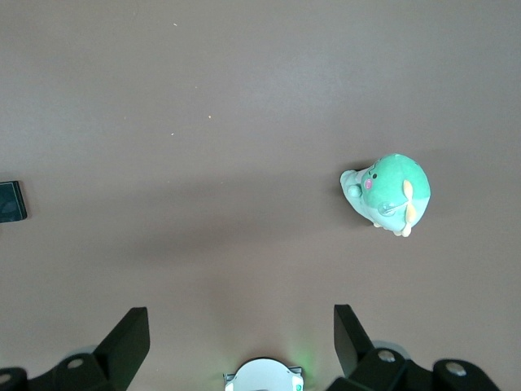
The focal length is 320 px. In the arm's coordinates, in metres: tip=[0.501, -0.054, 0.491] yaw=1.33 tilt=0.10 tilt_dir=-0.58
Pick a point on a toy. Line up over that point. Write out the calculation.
Toy: pixel (389, 191)
Going straight down, the gripper lands at: (262, 176)
Gap right in the picture ≈ 0.196 m
Gap up in the picture ≈ -0.001 m
Picture right, in the arm's axes = (cos(yaw), sin(yaw)) = (cos(1.33), sin(1.33)) = (0.238, 0.971)
Picture up, in the arm's axes = (-sin(yaw), cos(yaw)) = (-0.971, 0.238)
Move = gap right * picture right + gap up * picture up = 0.196 * (0.238, 0.971) + (-0.001) * (-0.971, 0.238) = (0.048, 0.190) m
New position = tip + move = (0.501, -0.054) + (0.048, 0.190) = (0.549, 0.136) m
Length of the move = sqrt(0.048^2 + 0.190^2) = 0.196 m
Lined up before the move (within 0.02 m)? 0.196 >= 0.02, so no
